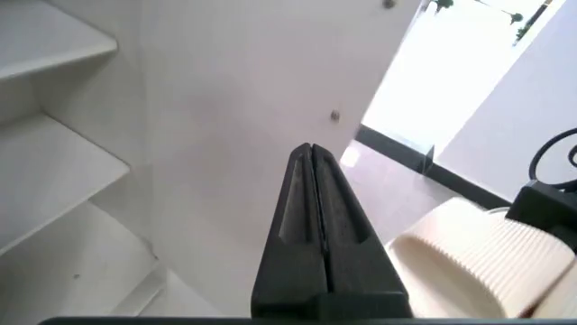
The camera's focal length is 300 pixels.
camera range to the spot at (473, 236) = 0.206 m
